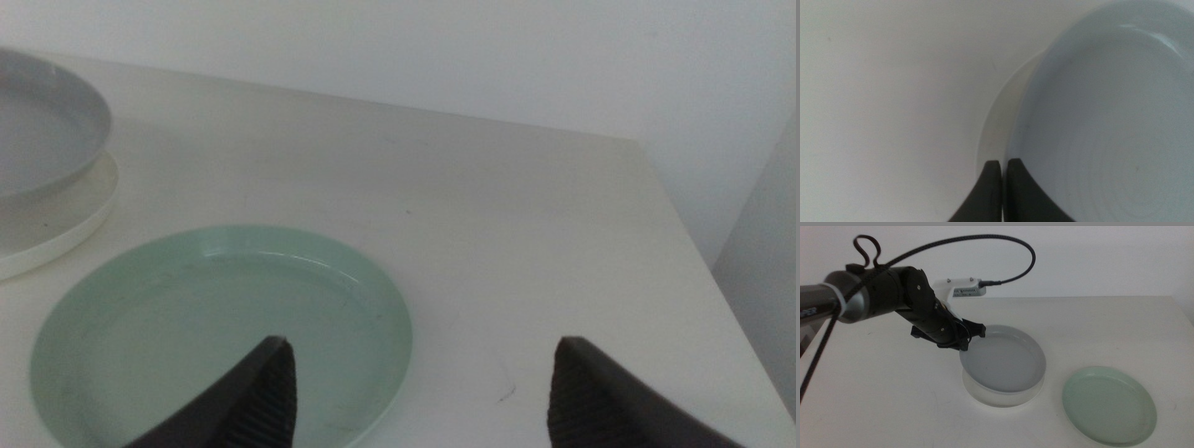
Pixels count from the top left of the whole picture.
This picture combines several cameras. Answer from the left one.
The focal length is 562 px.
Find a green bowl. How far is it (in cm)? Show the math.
Pixel: (213, 336)
Endpoints: (38, 336), (412, 336)
Size in the image = 412 − 38 = 374 px
Real size ≈ 19.3 cm
Depth = focal length × real size ÷ size in the image = 562 × 19.3 ÷ 374 = 29.0 cm
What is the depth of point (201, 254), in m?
0.364
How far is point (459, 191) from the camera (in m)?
0.491
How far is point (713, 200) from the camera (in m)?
0.661
